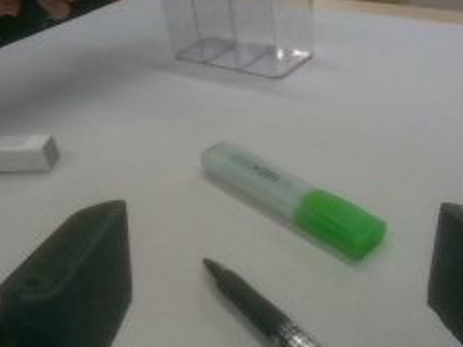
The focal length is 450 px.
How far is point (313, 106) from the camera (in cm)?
33.5
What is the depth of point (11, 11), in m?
0.379
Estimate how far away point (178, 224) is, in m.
0.250
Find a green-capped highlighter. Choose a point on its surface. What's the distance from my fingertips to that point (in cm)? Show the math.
Where the fingertips would meet: at (274, 224), depth ≈ 11.2 cm
Green-capped highlighter: at (317, 211), depth ≈ 22.4 cm
Ahead = object depth - fingertip depth = 22.4 - 11.2 = 11.2 cm
Right of the fingertips ≈ 3.0 cm
Down from the fingertips ≈ 0.0 cm
Total distance = √(ahead² + right² + down²) = √(11.2² + 3.0² + 0.0²) = 11.6 cm
